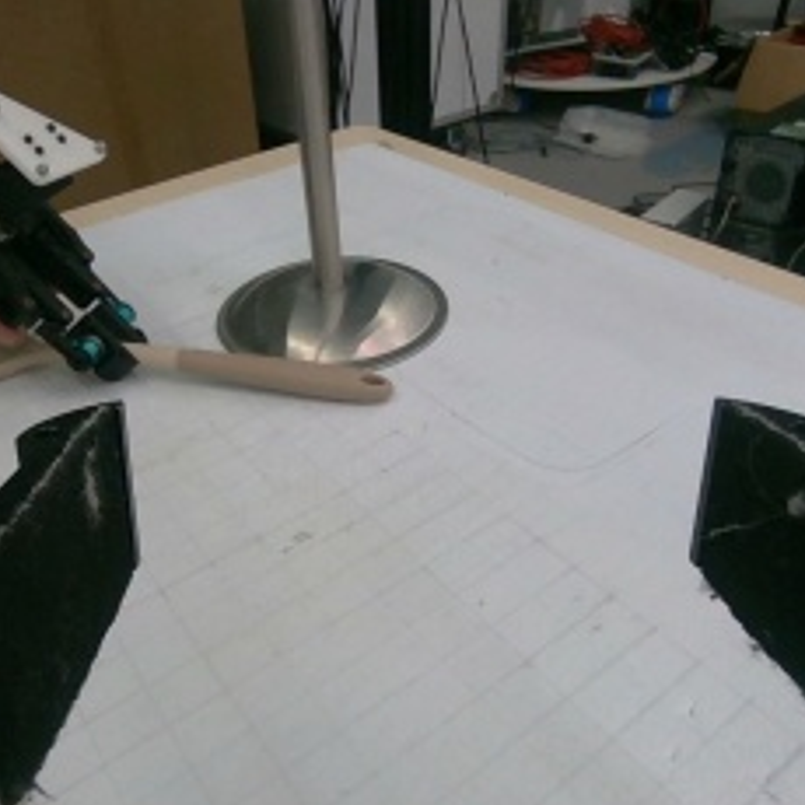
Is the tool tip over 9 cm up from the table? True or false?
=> true
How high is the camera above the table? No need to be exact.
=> about 24 cm
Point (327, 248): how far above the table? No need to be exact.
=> about 5 cm
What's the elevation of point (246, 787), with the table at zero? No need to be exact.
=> about 0 cm
